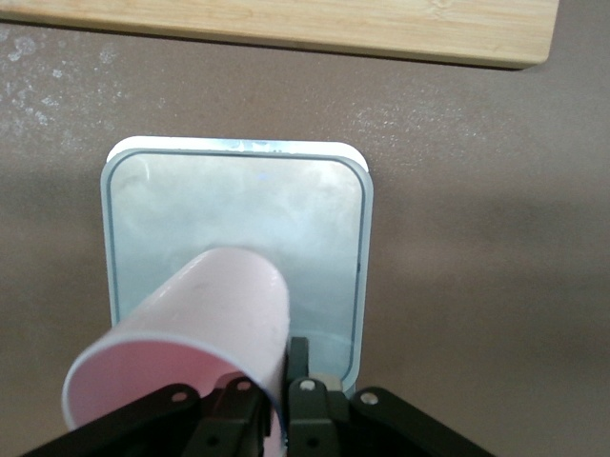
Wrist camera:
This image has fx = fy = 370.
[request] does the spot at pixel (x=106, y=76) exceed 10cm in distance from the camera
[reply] Yes.
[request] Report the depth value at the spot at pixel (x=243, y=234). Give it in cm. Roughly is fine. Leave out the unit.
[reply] 20
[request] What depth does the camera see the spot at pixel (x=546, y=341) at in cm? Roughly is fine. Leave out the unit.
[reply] 27
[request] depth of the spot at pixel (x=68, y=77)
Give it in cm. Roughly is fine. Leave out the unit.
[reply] 21
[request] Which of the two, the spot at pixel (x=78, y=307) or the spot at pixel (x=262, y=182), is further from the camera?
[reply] spot at pixel (x=78, y=307)
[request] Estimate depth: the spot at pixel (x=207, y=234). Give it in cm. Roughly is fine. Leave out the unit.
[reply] 20
